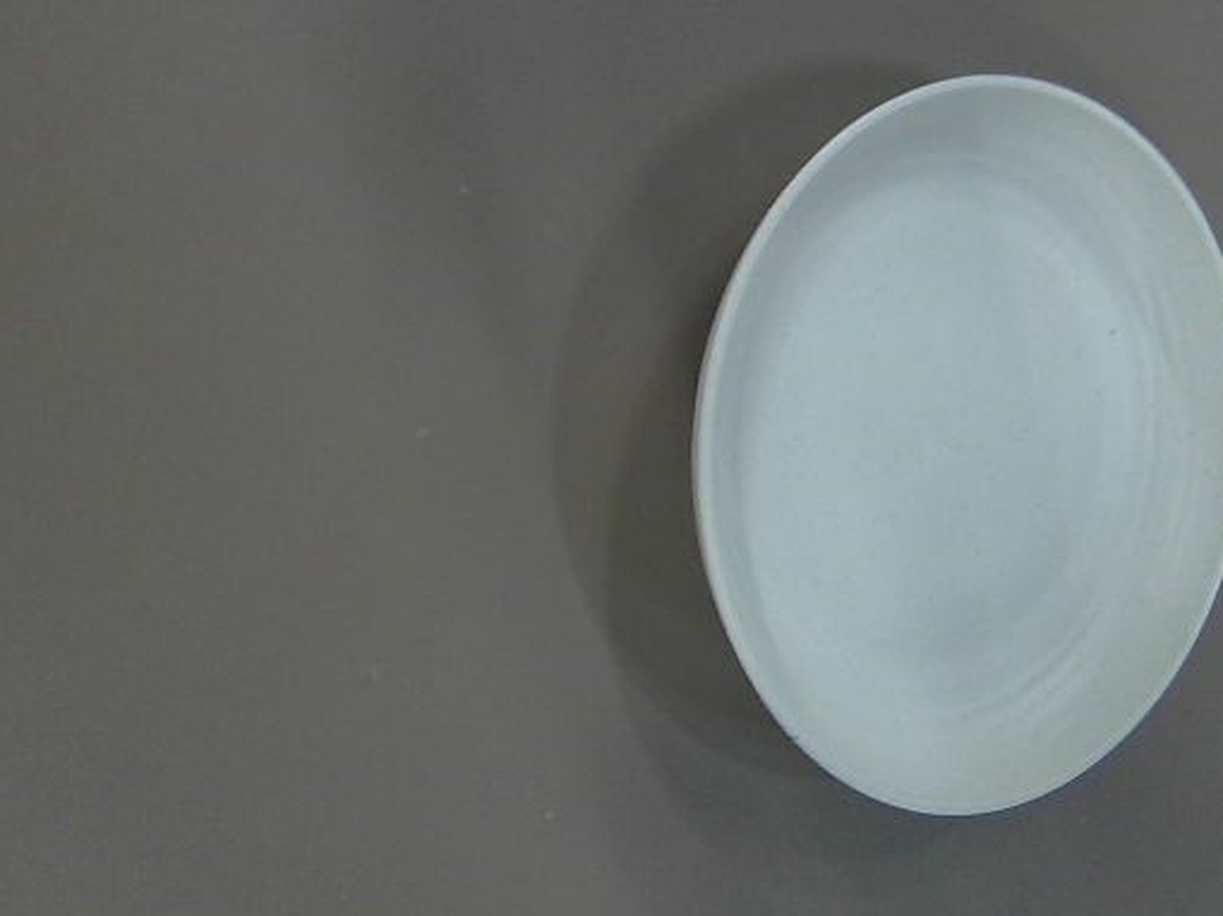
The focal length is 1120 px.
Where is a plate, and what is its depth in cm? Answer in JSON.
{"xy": [972, 413], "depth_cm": 33.0}
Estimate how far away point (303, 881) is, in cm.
24.4
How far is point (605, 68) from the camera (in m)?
0.269
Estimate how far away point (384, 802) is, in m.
0.252
